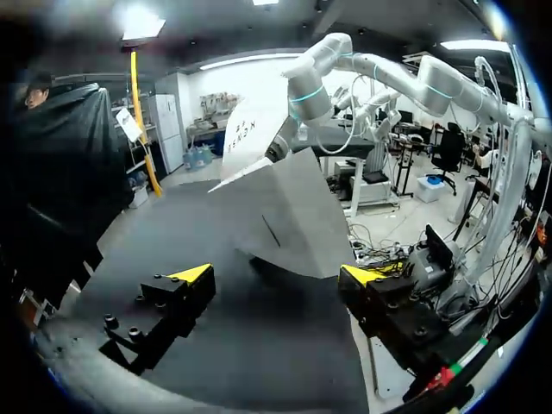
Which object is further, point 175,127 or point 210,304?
point 175,127

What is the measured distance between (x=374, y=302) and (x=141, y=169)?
393.0 cm

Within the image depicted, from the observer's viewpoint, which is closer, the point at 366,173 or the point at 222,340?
the point at 222,340

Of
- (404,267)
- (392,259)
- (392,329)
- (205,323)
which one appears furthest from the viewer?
(392,259)

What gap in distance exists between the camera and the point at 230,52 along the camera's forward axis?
10.907 ft

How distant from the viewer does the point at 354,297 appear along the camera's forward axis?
0.088 metres

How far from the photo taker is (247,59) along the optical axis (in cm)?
365.0

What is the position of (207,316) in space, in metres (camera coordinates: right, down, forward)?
(-0.123, 0.201, 0.256)

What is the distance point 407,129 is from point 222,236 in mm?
5445

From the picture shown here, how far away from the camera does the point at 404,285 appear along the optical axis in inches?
2.49

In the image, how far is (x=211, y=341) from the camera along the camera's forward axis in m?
0.214

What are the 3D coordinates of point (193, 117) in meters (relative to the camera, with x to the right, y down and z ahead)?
(-2.381, -2.410, 4.391)

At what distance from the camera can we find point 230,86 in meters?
4.047

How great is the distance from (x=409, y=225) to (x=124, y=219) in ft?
12.171

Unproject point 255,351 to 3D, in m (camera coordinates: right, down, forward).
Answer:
(-0.032, 0.223, 0.203)

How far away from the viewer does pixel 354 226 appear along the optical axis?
162.3cm

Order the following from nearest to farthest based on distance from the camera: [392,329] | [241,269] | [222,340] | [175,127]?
[392,329] → [222,340] → [241,269] → [175,127]

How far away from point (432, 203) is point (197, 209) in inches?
104.16

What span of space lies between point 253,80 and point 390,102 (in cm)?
397.0

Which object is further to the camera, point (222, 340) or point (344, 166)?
point (344, 166)

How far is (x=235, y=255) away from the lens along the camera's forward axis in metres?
0.392

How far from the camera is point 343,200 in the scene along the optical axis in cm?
188.6

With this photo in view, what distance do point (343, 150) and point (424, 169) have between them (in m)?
3.049
